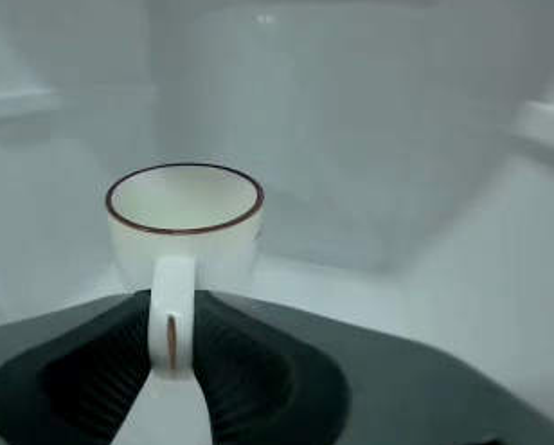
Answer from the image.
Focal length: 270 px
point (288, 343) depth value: 8.4 centimetres
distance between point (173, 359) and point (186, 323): 1.8 centimetres
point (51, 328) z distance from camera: 6.3 centimetres
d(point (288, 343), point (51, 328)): 7.1 centimetres
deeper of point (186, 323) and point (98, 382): point (186, 323)
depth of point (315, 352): 8.3 centimetres
